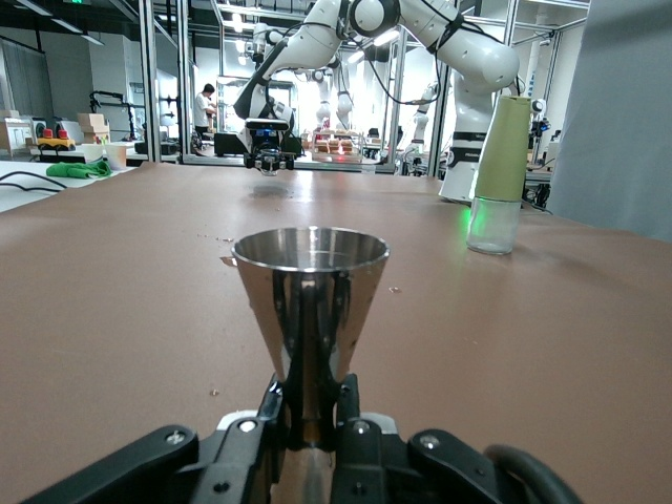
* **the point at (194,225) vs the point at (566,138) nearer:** the point at (194,225)
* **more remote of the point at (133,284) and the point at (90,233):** the point at (90,233)
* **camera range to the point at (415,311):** 16.0 in
